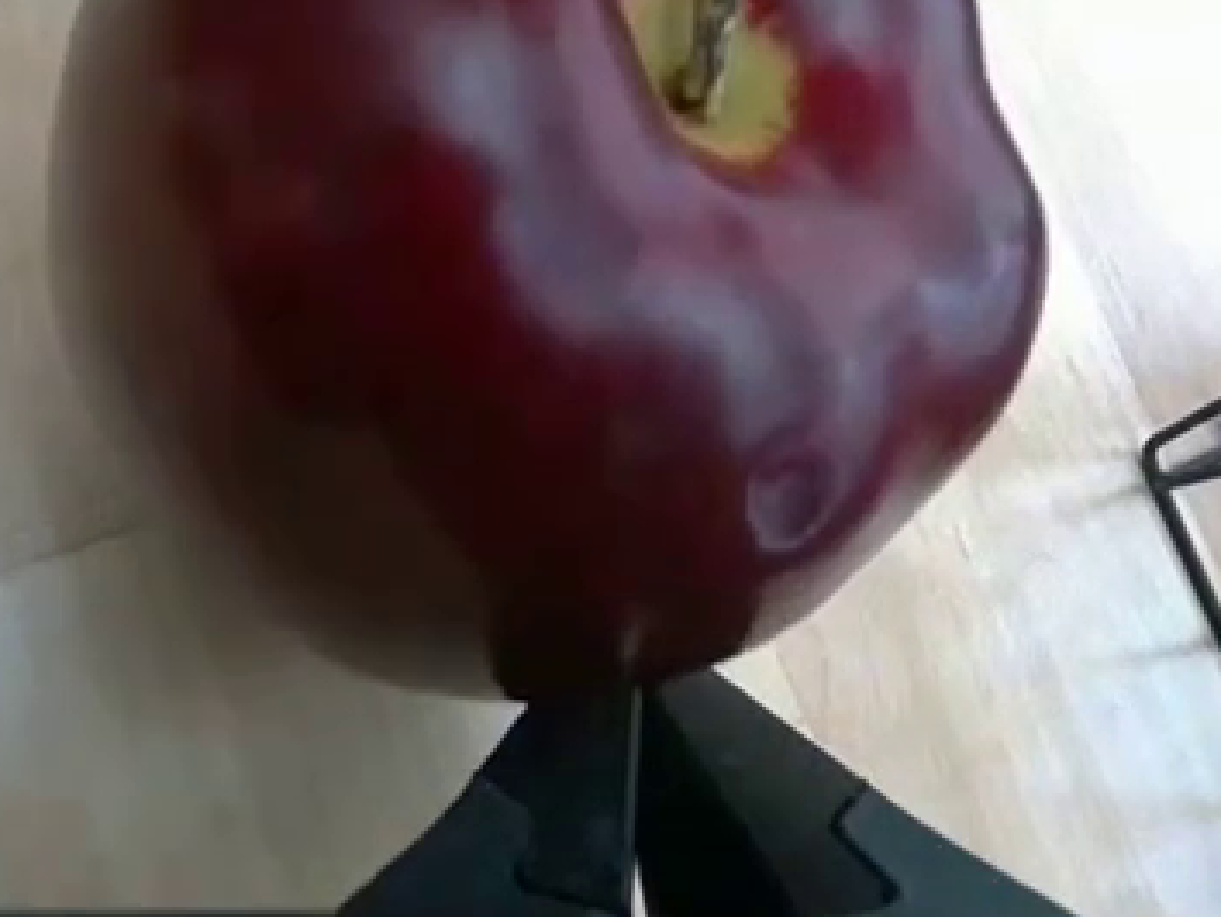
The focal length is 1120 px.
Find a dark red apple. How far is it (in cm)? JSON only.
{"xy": [563, 343], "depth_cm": 6.4}
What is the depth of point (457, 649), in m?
0.083
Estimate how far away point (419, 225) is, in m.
0.063
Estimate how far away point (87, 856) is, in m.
0.109
